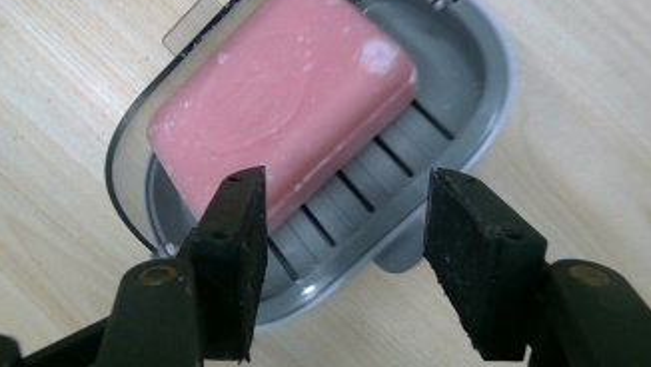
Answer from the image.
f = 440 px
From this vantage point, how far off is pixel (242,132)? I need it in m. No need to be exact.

Roughly 0.16 m.

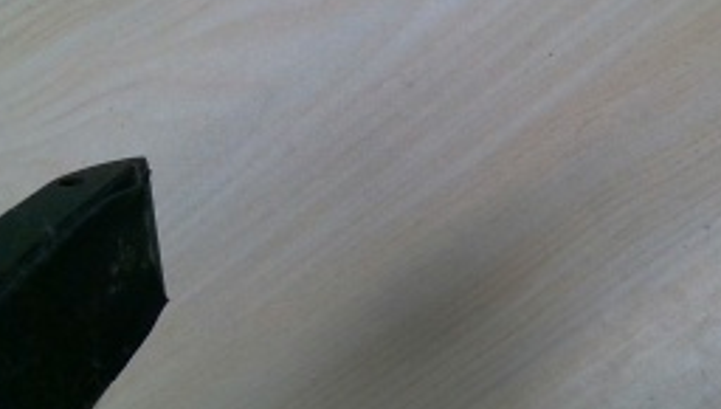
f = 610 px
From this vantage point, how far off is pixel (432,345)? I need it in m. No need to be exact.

Roughly 0.15 m.

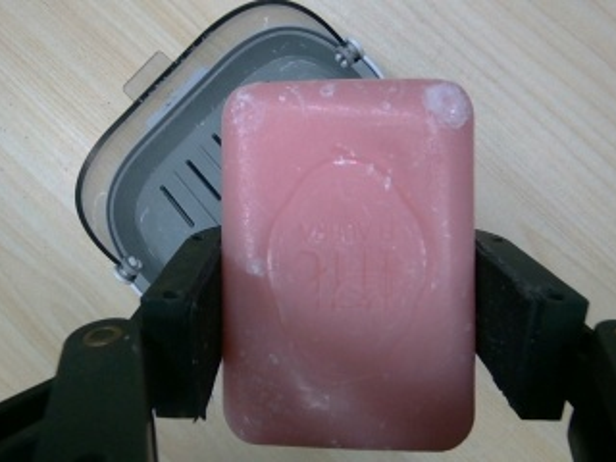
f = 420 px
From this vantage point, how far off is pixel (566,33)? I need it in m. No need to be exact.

Roughly 0.20 m.

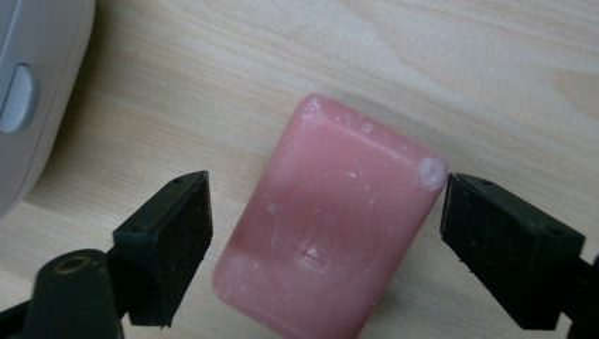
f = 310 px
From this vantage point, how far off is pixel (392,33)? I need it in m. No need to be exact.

Roughly 0.12 m.

